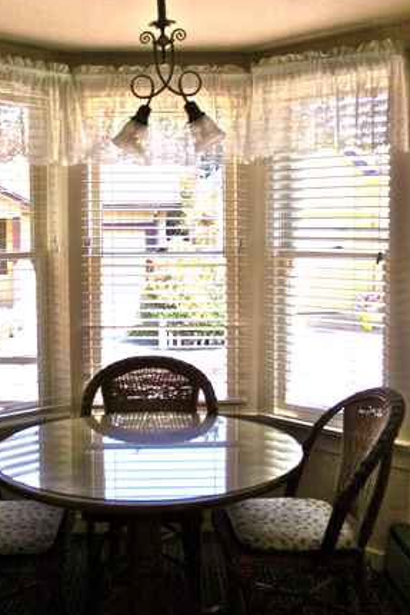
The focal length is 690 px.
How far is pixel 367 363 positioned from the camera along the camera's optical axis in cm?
324

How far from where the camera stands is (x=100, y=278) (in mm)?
3525

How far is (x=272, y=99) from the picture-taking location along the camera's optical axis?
322cm

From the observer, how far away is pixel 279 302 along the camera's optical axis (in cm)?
351

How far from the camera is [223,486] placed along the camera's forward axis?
7.15 feet

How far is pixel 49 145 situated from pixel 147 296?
0.90 metres

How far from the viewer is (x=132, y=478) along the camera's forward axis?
2.24 metres

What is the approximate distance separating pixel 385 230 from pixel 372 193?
18cm

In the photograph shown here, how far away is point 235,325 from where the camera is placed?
140 inches

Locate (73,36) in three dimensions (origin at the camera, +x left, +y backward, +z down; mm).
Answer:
(598, -3054, -1232)

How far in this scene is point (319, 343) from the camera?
338 centimetres

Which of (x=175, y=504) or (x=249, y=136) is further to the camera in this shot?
(x=249, y=136)

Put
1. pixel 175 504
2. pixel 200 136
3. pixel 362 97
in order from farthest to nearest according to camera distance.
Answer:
pixel 362 97
pixel 200 136
pixel 175 504

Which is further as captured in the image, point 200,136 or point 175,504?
point 200,136

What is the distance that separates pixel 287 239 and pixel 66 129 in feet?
3.96

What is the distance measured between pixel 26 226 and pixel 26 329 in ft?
1.65

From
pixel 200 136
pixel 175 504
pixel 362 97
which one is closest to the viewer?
pixel 175 504

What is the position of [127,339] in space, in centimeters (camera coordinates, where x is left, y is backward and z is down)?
(39, -353, 16)

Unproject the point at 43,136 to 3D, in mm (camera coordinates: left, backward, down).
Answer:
(757, -3172, -800)

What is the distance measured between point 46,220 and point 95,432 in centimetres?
117

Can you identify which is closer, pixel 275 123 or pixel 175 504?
pixel 175 504

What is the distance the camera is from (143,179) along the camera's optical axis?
347 centimetres

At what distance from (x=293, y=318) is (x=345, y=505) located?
1324 millimetres
